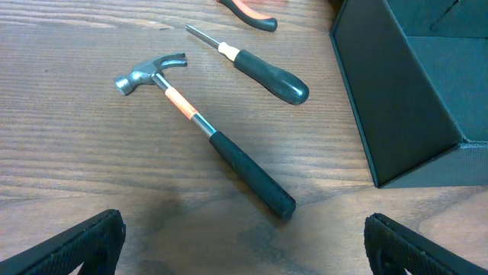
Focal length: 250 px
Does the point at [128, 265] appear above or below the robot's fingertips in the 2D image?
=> Below.
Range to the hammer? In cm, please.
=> 21.6
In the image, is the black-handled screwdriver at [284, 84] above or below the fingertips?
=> Above.
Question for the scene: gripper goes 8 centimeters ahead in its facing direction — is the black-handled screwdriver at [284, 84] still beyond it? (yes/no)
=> Yes.
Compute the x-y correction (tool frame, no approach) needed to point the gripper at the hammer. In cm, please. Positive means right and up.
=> -8.6, 2.8
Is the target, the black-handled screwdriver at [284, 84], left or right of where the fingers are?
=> right
